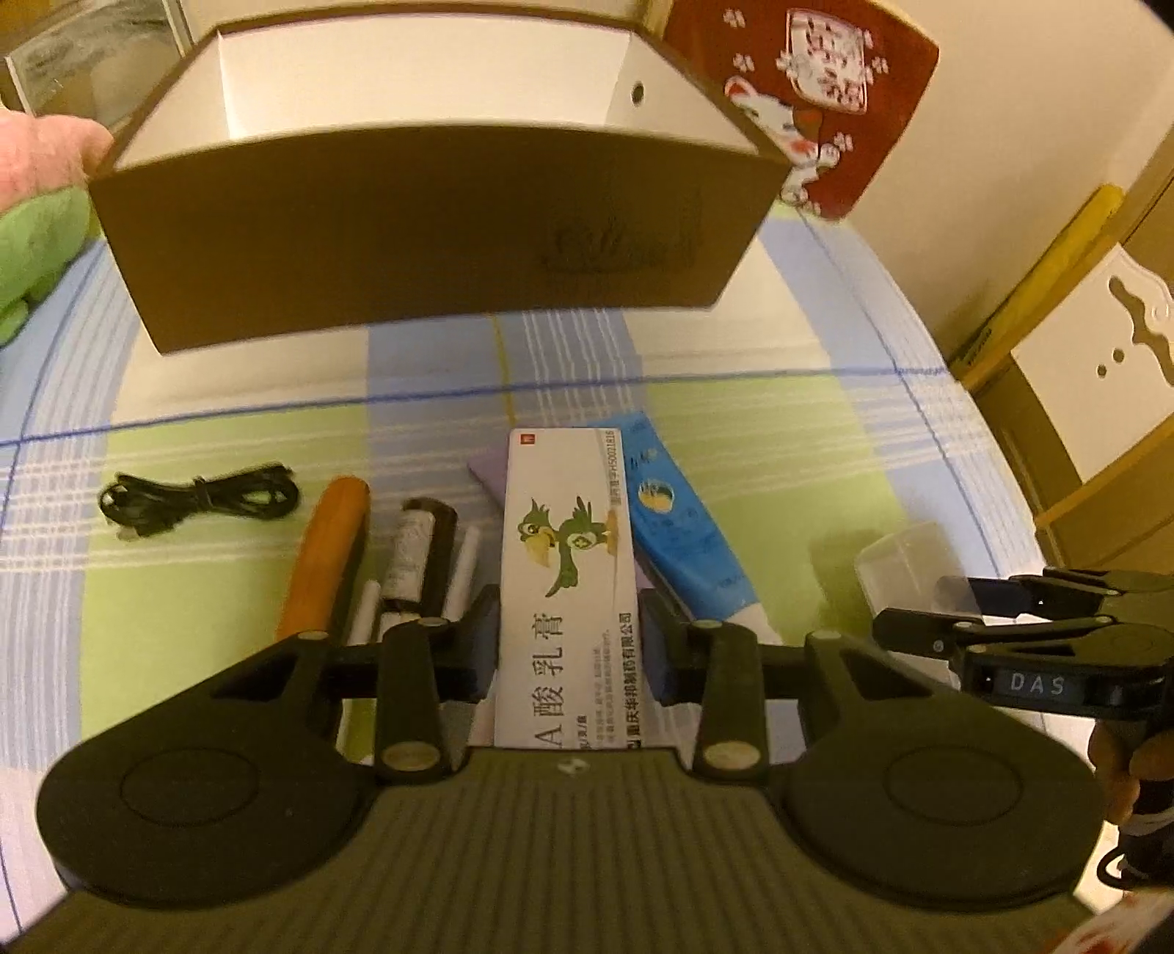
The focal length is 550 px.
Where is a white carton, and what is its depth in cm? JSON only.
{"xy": [569, 657], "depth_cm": 13.5}
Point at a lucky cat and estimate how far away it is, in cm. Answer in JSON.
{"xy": [792, 130], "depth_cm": 38.3}
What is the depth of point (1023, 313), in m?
1.10
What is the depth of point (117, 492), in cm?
17.8
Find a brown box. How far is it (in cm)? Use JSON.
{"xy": [352, 164], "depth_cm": 18.3}
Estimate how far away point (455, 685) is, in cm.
9.8
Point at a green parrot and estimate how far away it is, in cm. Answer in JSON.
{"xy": [580, 531], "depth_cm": 15.7}
